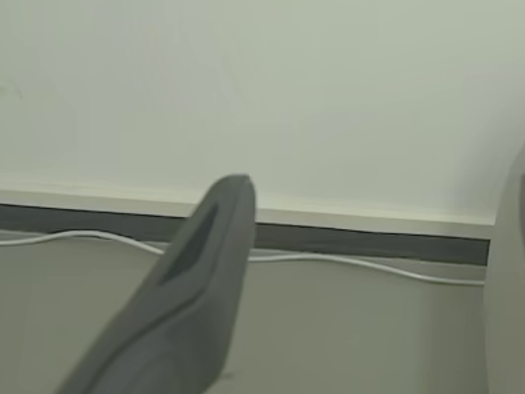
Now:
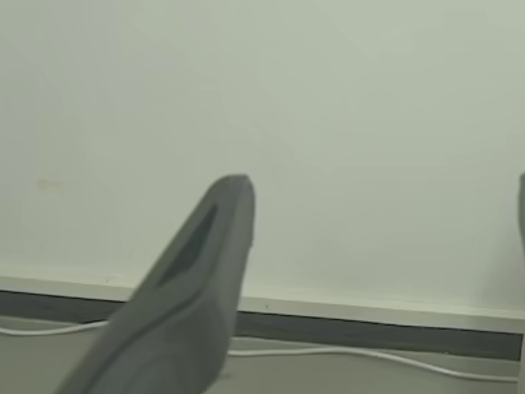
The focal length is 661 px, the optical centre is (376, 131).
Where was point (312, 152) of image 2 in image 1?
[279, 56]
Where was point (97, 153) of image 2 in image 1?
[54, 58]
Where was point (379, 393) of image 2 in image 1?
[349, 297]
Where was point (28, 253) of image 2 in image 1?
out of view
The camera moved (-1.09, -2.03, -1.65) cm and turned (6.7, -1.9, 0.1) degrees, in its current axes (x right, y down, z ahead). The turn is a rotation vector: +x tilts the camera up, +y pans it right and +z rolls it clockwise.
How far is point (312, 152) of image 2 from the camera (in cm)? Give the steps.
Same point in image 1: (279, 56)
Lens distortion: small
With the camera's turn undone = (279, 56) rotated by (-6.7, 1.9, -0.1) degrees = (302, 134)
Disparity in y = 134 - 152 = -18 px
Pixels from centre = 134 - 131 = 3 px
Depth = (focal length * move down - pixels from centre * move ahead) / disparity = (661 * (-2.03) - 3 * (-1.65)) / (-18) = (-1341.83 - (-4.95)) / (-18) = -1336.88 / (-18) = 74.3 cm
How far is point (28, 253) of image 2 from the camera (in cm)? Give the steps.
Same point in image 1: out of view, so can't triangulate
Estimated depth ~ 86.5 cm
